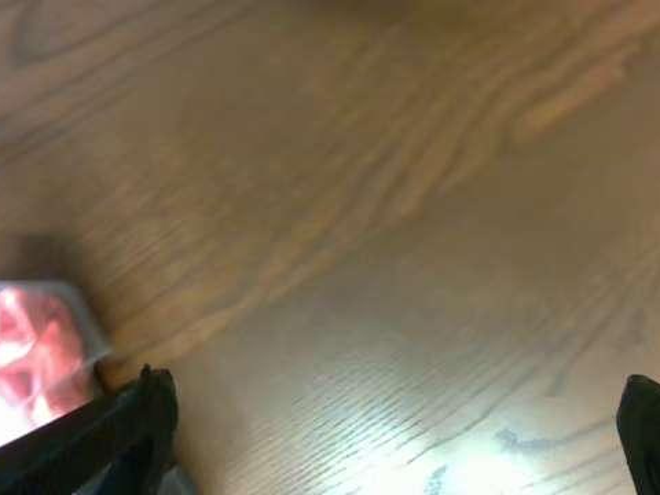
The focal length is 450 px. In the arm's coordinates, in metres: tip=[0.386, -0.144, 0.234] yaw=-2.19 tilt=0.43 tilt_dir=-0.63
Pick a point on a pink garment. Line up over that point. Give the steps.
Pink garment: at (24, 376)
Spot straight below the gripper: (397, 290)
Gap right in the picture ≈ -0.235 m
Gap up in the picture ≈ -0.050 m
Picture right, in the arm's axes = (cos(yaw), sin(yaw)) = (cos(-2.19), sin(-2.19)) = (-0.580, -0.814)
Picture up, in the arm's axes = (-sin(yaw), cos(yaw)) = (0.814, -0.580)
Move = gap right × picture right + gap up × picture up = -0.235 × (-0.580, -0.814) + (-0.050) × (0.814, -0.580) = (0.096, 0.220) m
Target = tip + move = (0.386, -0.144) + (0.096, 0.220) = (0.482, 0.076) m
Length of the move = √(0.096² + 0.220²) = 0.240 m
Lined up before moving (within 0.02 m)? 0.240 ≥ 0.02, so no
